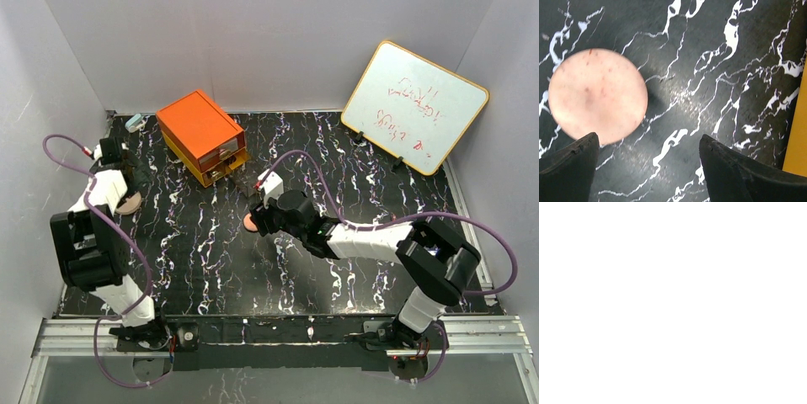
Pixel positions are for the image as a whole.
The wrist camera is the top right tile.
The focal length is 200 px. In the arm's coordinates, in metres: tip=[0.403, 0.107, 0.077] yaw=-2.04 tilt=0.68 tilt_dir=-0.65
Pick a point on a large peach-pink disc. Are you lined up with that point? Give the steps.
Large peach-pink disc: at (598, 96)
Spot straight below the gripper: (642, 122)
Error right in the picture ≈ -0.040 m
Error up in the picture ≈ 0.027 m
Picture right, in the arm's axes = (cos(yaw), sin(yaw)) = (cos(-2.04), sin(-2.04)) = (-0.452, -0.892)
Picture up, in the arm's axes = (-sin(yaw), cos(yaw)) = (0.892, -0.452)
Move = error right × picture right + error up × picture up = -0.040 × (-0.452, -0.892) + 0.027 × (0.892, -0.452) = (0.042, 0.023) m
Goal = tip + move = (0.403, 0.107) + (0.042, 0.023) = (0.445, 0.130) m
Length of the move = √(0.042² + 0.023²) = 0.048 m
Lined up (within 0.02 m)? 0.048 ≥ 0.02, so no
